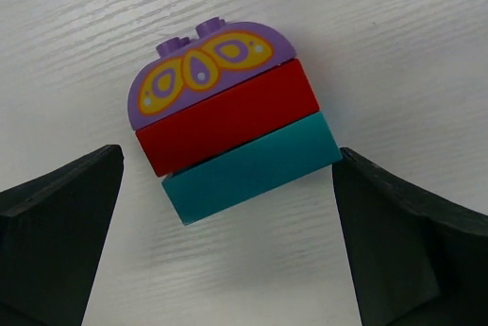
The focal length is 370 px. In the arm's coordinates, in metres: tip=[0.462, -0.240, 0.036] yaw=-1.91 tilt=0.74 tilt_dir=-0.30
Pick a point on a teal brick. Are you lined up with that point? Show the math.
Teal brick: at (253, 168)
Going straight down, the gripper lands at: (224, 154)
Gap right in the picture ≈ 0.011 m
Gap up in the picture ≈ 0.001 m
Picture right, in the arm's axes = (cos(yaw), sin(yaw)) = (cos(-1.91), sin(-1.91)) = (-0.333, -0.943)
Picture up, in the arm's axes = (-sin(yaw), cos(yaw)) = (0.943, -0.333)
Move = gap right × picture right + gap up × picture up = 0.011 × (-0.333, -0.943) + 0.001 × (0.943, -0.333) = (-0.003, -0.011) m
New position = tip + move = (0.462, -0.240) + (-0.003, -0.011) = (0.459, -0.251) m
Length of the move = √((-0.003)² + (-0.011)²) = 0.011 m
Lined up (within 0.02 m)? 0.011 < 0.02, so yes
